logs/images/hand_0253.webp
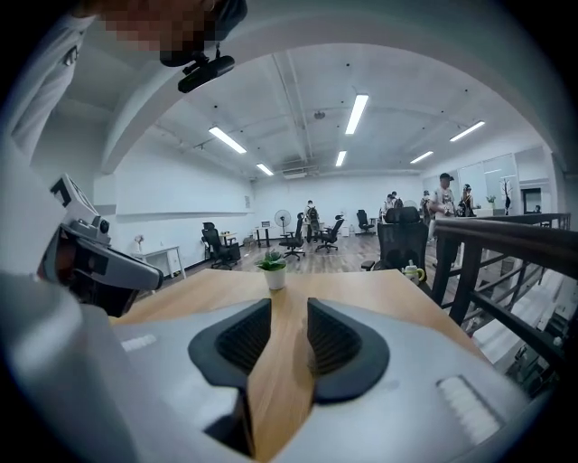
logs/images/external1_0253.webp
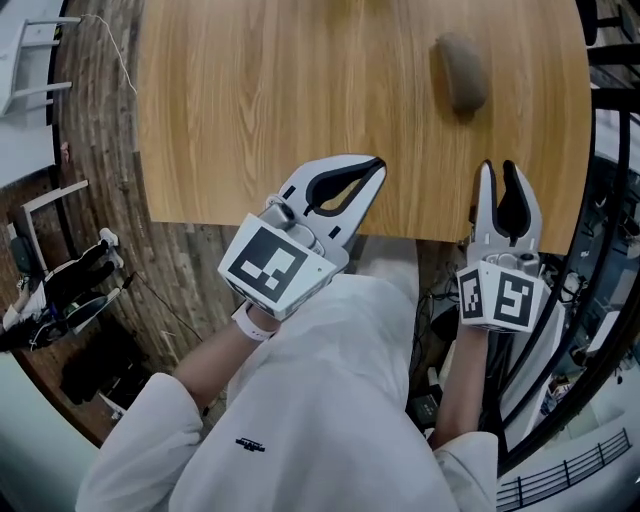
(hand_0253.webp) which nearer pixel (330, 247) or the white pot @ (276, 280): The white pot @ (276, 280)
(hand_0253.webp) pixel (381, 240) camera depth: 4.0 feet
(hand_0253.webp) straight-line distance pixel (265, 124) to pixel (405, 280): 12.7 feet
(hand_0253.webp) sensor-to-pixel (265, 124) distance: 9.3 feet
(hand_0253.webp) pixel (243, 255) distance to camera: 13.3 feet
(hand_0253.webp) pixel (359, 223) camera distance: 18.0 feet
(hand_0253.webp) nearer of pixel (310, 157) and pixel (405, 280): Pixel (405, 280)
